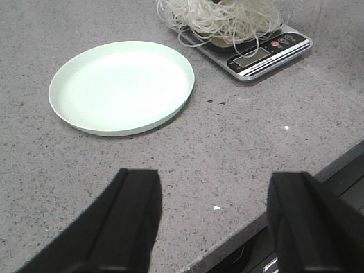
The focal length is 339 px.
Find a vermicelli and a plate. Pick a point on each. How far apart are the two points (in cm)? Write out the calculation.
Vermicelli: at (216, 8), depth ≈ 45.2 cm
Plate: at (120, 87), depth ≈ 45.6 cm
Difference across the image ≈ 16.6 cm
Depth difference = 45.6 - 45.2 = 0.4 cm
Distance = sqrt(difference across the image^2 + depth difference^2) = sqrt(16.6^2 + 0.4^2) = 16.6 cm
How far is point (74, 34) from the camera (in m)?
0.561
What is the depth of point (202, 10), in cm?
45.9
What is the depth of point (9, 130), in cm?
40.5
